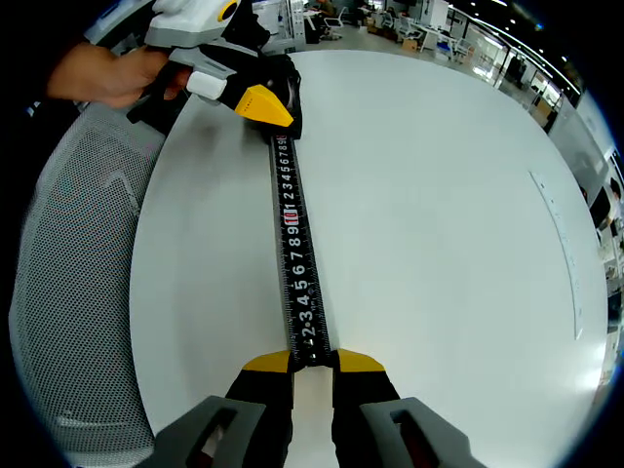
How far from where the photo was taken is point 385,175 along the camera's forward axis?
167 millimetres

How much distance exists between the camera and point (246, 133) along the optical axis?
20.0 cm

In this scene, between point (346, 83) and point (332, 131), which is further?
point (346, 83)

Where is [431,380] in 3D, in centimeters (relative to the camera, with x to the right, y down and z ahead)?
(8.6, 9.8, 11.1)

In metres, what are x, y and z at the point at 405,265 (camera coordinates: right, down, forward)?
(0.067, 0.013, 0.141)

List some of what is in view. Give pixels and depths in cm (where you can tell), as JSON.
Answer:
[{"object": "blade", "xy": [292, 245], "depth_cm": 13.3}, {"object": "case", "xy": [282, 84], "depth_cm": 14.8}, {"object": "grey mesh chair", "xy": [68, 292]}]

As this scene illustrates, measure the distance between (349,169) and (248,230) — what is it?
102 mm

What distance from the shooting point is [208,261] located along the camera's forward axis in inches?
5.98

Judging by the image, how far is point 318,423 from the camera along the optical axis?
0.350ft

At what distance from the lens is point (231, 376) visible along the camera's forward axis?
4.77 inches

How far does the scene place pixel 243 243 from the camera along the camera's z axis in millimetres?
155

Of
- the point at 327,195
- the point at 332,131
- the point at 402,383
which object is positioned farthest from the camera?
the point at 332,131

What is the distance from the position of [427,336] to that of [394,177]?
134 millimetres

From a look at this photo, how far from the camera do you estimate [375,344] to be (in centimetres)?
12.5

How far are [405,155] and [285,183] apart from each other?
12.1cm

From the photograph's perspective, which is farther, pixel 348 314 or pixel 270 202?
pixel 270 202

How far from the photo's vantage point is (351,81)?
0.225 meters

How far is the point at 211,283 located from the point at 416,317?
15.6cm
